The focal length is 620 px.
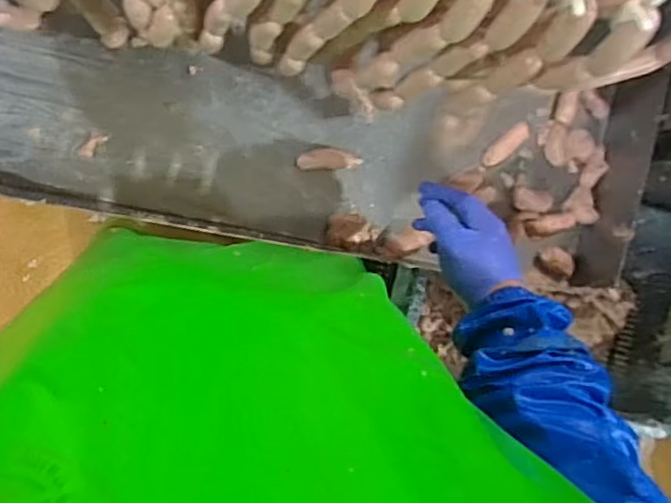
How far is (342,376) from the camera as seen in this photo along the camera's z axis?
0.274 metres

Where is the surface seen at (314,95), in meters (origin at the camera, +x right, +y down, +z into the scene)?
(-0.029, -0.178, 0.728)

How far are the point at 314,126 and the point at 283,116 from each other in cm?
3.8

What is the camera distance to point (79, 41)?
64.6 cm

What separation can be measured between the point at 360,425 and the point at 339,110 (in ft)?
1.789

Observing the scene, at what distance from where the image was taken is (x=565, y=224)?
83.3 cm

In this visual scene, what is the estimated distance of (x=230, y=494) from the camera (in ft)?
0.678

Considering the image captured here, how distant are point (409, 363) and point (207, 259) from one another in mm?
155

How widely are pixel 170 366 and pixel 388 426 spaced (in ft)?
0.314

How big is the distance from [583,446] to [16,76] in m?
0.612

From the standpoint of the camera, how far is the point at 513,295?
564mm

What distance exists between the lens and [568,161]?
2.801 feet

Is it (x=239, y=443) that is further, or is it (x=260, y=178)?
(x=260, y=178)

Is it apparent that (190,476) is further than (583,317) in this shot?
No

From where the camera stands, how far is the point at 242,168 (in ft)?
2.315

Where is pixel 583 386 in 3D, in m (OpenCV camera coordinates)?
(0.183, 0.104, 0.510)

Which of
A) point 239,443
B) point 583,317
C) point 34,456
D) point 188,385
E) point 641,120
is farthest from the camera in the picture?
point 583,317

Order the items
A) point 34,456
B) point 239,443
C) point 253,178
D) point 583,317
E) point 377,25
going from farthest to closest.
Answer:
point 583,317 → point 253,178 → point 377,25 → point 239,443 → point 34,456

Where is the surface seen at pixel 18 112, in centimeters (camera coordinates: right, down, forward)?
(-33.5, -14.8, 61.3)

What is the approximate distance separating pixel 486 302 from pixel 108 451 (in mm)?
415

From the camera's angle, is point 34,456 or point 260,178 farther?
point 260,178

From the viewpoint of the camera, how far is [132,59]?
2.136ft

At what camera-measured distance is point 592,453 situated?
1.493 ft
